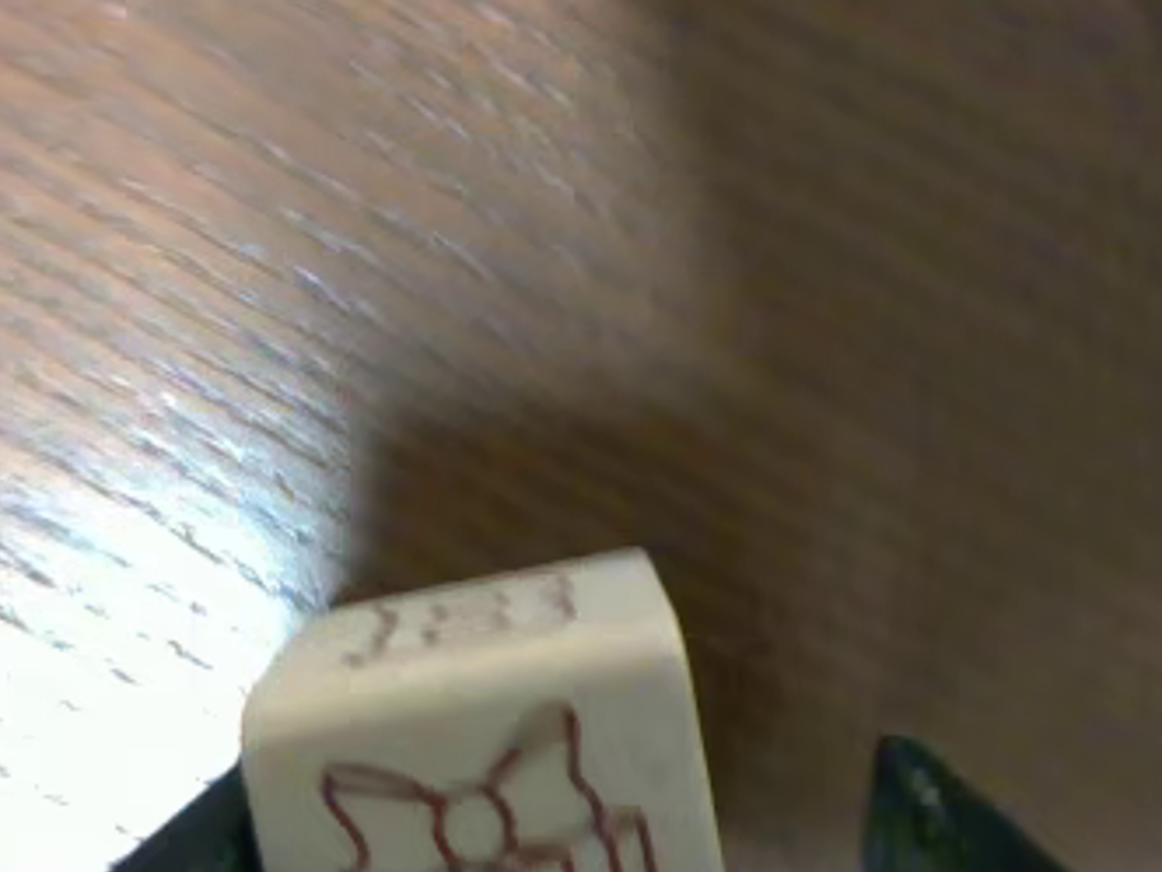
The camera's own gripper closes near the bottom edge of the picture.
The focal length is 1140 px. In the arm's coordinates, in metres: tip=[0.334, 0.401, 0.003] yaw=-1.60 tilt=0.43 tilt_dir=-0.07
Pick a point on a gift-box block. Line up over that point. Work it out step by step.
Gift-box block: at (477, 765)
Going straight down, the gripper lands at: (561, 839)
Error right in the picture: about -0.006 m
Error up in the picture: about 0.012 m
Picture right, in the arm's axes = (cos(yaw), sin(yaw)) = (cos(-1.60), sin(-1.60)) = (-0.029, -1.000)
Picture up, in the arm's axes = (-sin(yaw), cos(yaw)) = (1.000, -0.029)
Move = error right * picture right + error up * picture up = -0.006 * (-0.029, -1.000) + 0.012 * (1.000, -0.029) = (0.012, 0.006) m
Goal = tip + move = (0.334, 0.401) + (0.012, 0.006) = (0.346, 0.407) m
Length of the move = sqrt(0.012^2 + 0.006^2) = 0.013 m
Already lined up (within 0.02 m)? 0.013 < 0.02, so yes
